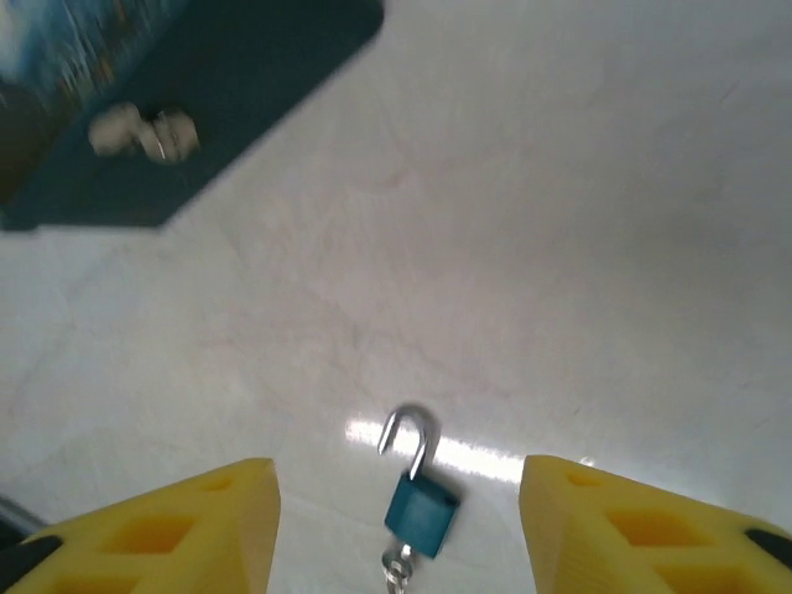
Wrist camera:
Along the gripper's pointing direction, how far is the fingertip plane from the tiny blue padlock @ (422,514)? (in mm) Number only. 59
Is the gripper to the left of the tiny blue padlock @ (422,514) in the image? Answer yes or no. yes
